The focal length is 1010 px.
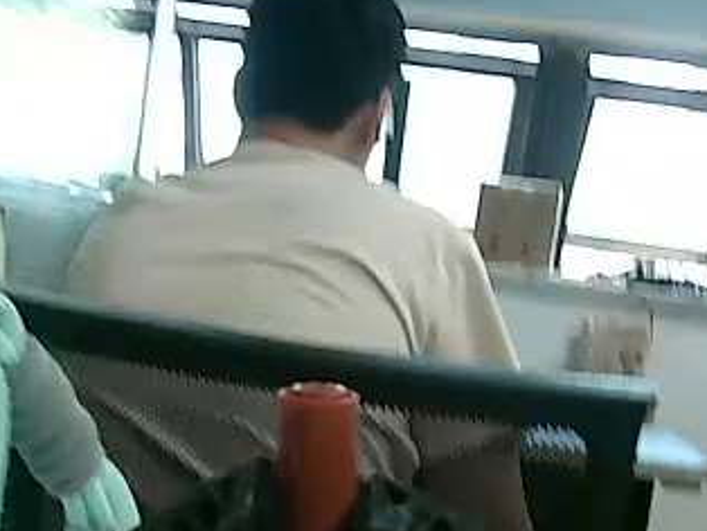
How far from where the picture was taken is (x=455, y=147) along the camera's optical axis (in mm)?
2386

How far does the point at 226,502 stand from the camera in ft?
0.397

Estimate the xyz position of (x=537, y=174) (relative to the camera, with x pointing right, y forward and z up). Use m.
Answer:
(0.423, 2.353, 0.209)

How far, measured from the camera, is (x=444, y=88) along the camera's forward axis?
238.7cm

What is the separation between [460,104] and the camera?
2383 millimetres

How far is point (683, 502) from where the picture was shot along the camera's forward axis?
2209 mm

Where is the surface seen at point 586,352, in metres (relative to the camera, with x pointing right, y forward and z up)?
(0.522, 2.259, -0.194)

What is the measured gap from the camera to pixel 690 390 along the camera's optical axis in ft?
7.277

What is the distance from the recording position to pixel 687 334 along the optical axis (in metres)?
2.225

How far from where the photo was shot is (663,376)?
7.312 ft

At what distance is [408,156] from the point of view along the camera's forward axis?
240.0 cm

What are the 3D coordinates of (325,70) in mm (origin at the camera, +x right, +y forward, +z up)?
(-27, 1006, 189)
